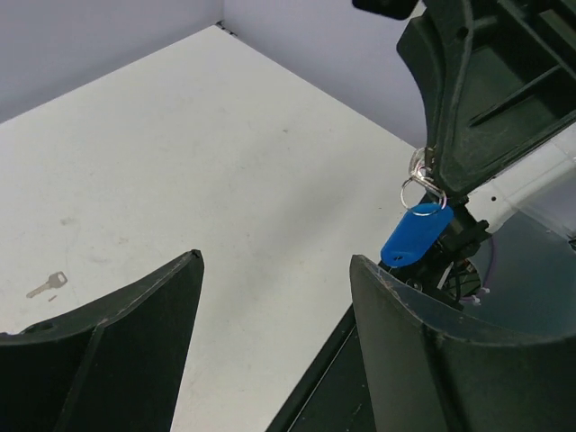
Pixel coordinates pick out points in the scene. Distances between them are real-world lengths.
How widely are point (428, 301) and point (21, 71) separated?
802 mm

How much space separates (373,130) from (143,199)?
0.52 meters

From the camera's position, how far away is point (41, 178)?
0.60 metres

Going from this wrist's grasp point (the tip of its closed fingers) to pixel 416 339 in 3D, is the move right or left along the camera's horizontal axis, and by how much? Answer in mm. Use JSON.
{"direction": "right", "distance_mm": 32}

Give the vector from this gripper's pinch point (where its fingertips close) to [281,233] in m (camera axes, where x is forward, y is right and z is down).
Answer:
(0.474, -0.004, 0.007)

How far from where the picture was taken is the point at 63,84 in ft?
2.32

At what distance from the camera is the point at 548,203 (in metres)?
0.74

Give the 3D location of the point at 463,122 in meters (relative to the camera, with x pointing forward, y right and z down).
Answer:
(0.157, 0.080, -0.044)

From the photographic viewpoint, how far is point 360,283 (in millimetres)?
127

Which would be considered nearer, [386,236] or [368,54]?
[386,236]

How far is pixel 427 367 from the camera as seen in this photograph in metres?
0.07

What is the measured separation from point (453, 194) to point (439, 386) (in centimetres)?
10.4

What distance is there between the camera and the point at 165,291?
10.8 centimetres

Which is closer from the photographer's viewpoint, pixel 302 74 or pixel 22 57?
pixel 22 57

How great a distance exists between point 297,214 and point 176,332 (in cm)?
53.7

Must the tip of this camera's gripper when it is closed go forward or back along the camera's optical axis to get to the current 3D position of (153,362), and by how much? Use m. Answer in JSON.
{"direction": "back", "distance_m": 0.051}

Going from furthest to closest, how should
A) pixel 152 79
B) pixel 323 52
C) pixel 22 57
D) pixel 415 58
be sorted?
pixel 323 52, pixel 152 79, pixel 22 57, pixel 415 58

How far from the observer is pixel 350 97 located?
881mm

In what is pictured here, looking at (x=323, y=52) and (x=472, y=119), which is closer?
(x=472, y=119)

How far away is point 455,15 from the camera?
171 millimetres

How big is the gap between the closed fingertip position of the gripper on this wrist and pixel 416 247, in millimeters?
70

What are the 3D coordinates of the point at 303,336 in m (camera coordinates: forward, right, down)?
(0.533, 0.027, 0.175)

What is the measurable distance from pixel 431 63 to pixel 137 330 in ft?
0.63

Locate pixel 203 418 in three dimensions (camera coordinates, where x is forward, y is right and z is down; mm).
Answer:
(453, -106, 256)

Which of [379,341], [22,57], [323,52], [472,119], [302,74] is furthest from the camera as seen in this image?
[302,74]

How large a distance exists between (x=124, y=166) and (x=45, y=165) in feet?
0.43

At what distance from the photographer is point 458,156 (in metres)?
0.15
